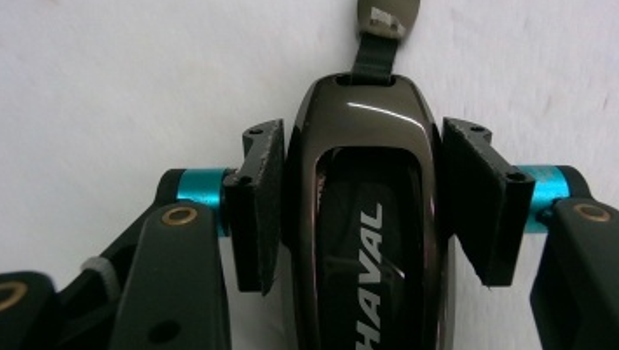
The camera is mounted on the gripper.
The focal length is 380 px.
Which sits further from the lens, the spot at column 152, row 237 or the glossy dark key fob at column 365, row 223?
The glossy dark key fob at column 365, row 223.
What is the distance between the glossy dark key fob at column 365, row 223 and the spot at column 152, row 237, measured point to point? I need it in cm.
4.5 cm.
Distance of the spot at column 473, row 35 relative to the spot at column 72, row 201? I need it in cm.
14.0 cm.
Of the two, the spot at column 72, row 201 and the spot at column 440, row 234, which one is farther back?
The spot at column 72, row 201.
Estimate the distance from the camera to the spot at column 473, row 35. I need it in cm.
12.9 cm.
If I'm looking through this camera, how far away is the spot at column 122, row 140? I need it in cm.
12.1 cm.
